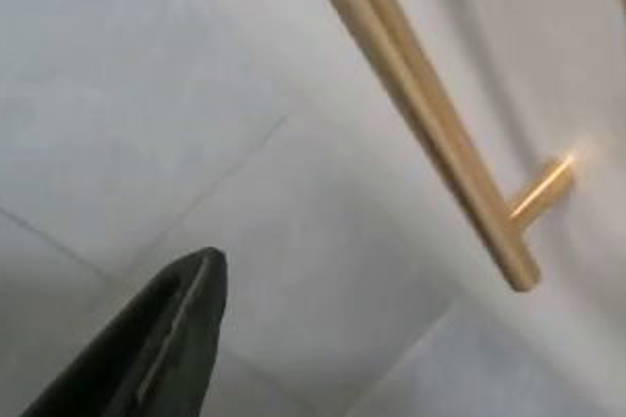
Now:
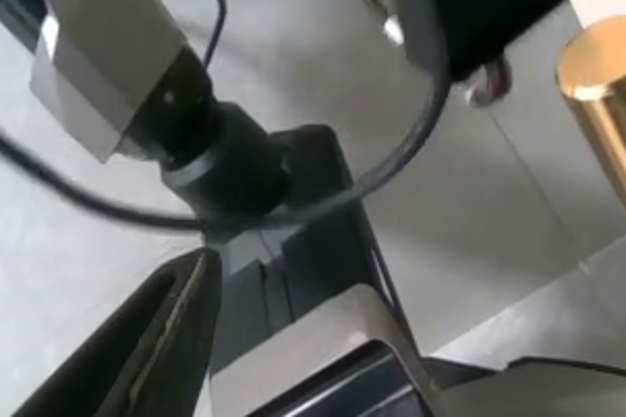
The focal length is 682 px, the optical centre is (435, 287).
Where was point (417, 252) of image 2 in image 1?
out of view
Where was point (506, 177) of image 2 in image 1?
[225, 387]
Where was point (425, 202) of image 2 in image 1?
out of view
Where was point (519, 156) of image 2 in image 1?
[233, 365]
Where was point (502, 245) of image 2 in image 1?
out of view
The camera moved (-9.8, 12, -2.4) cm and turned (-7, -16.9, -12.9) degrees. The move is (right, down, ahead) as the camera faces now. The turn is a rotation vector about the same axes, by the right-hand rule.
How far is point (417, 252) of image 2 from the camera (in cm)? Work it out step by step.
In image 1: out of view, so can't triangulate
Depth ~ 88.2 cm
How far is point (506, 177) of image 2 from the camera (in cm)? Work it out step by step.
In image 1: (225, 387)
Lens distortion: small
Corrected for the turn = (225, 387) rotated by (7, 16.9, 12.9) degrees = (425, 276)
Shift in y = 276 - 177 = 99 px
Pixels from centre = 276 - 287 = -11 px
Depth = (focal length * move down - pixels from centre * move ahead) / shift = (682 * 12 - (-11) * (-2.4)) / 99 = (8184 - 26.4) / 99 = 8157.6 / 99 = 82.4 cm
